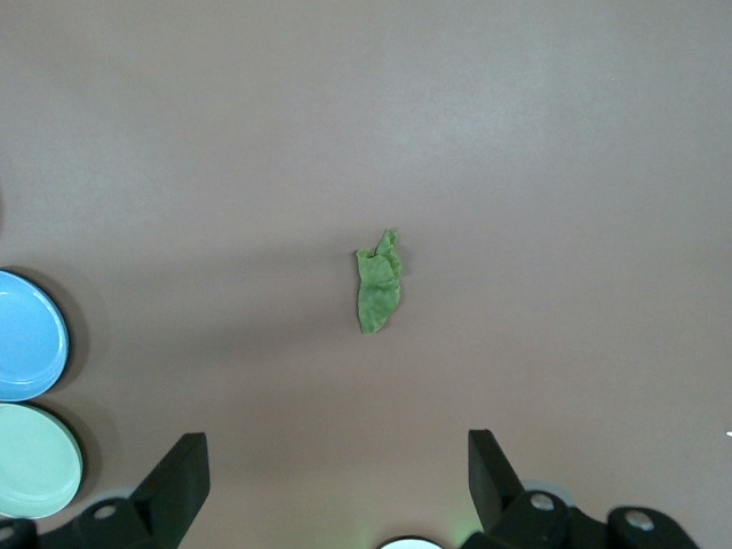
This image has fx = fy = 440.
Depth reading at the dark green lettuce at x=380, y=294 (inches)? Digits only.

23.1

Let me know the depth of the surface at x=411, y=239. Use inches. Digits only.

22.9

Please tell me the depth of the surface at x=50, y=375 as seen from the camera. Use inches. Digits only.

24.9

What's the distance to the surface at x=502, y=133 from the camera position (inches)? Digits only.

21.5

